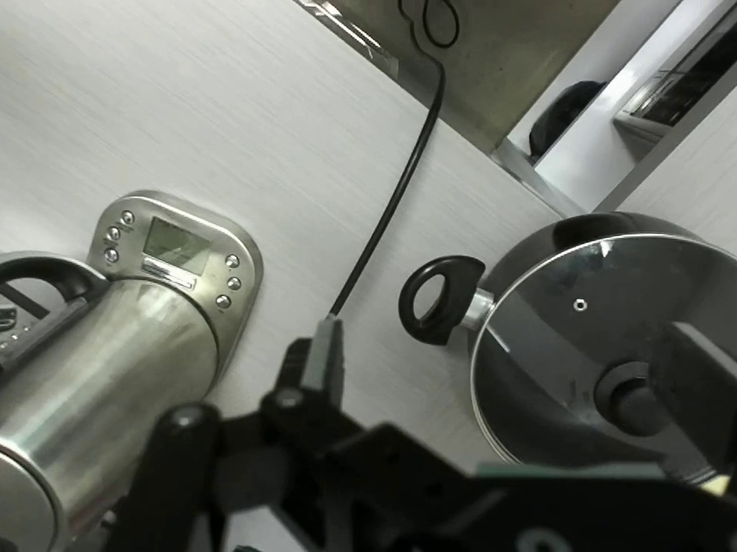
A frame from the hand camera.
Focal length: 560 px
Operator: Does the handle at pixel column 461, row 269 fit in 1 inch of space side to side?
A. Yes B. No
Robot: B.
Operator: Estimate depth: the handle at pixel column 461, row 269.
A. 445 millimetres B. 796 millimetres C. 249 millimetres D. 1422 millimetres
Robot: A.
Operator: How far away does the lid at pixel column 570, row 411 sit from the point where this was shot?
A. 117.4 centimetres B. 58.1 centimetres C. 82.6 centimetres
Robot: B.
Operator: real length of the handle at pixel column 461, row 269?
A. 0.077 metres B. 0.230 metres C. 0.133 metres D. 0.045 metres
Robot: A.
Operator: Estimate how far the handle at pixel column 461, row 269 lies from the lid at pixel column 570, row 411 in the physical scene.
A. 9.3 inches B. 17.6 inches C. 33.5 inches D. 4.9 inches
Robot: A.
